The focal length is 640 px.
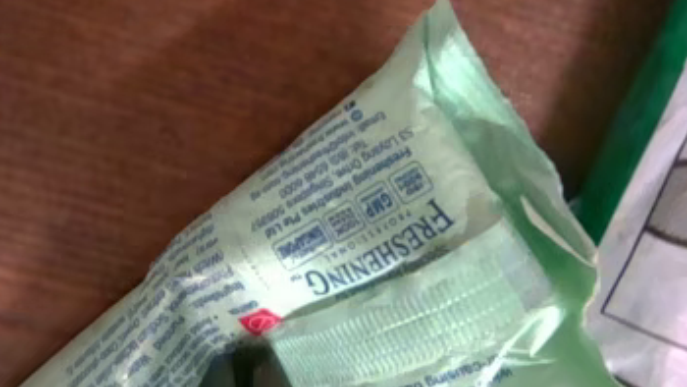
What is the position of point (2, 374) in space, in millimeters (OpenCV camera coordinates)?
(-62, 33, 110)

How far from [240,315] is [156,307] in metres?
0.01

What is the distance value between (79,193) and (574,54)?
0.288 ft

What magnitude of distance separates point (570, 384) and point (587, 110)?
0.05m

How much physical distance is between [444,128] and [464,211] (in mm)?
12

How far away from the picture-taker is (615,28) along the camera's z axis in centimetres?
11.4

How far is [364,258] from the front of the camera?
90 millimetres

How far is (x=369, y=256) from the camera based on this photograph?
9.0cm

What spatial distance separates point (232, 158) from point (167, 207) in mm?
14

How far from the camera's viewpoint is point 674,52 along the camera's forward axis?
4.22 inches

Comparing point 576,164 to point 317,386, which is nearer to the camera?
point 317,386

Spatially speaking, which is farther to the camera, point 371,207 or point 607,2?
point 607,2

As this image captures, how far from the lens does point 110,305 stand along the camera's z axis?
0.11 m

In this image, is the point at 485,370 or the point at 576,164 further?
the point at 576,164

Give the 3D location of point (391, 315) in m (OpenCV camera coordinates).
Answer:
(0.006, 0.017, 0.091)

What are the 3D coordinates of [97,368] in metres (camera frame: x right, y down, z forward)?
(-0.039, 0.027, 0.097)

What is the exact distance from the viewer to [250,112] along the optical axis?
0.11 metres

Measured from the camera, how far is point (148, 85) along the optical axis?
0.10 metres

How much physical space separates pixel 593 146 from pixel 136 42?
0.08 metres

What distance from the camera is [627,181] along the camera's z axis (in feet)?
0.35

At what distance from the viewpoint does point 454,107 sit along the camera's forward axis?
94 mm
